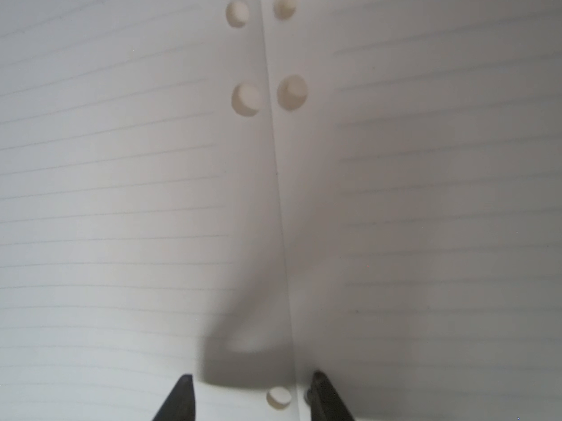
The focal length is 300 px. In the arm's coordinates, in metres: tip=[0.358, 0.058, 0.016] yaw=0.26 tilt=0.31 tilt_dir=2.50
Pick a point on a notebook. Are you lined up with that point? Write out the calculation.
Notebook: pixel (72, 191)
Spot straight below the gripper: (264, 386)
Gap right in the picture ≈ -0.063 m
Gap up in the picture ≈ 0.058 m
Picture right, in the arm's axes = (cos(yaw), sin(yaw)) = (cos(0.26), sin(0.26)) = (0.966, 0.257)
Picture up, in the arm's axes = (-sin(yaw), cos(yaw)) = (-0.257, 0.966)
Move = gap right × picture right + gap up × picture up = -0.063 × (0.966, 0.257) + 0.058 × (-0.257, 0.966) = (-0.076, 0.040) m
Goal = tip + move = (0.358, 0.058) + (-0.076, 0.040) = (0.282, 0.098) m
Distance to move = √((-0.076)² + 0.040²) = 0.086 m
Lined up (within 0.02 m)? 0.086 ≥ 0.02, so no
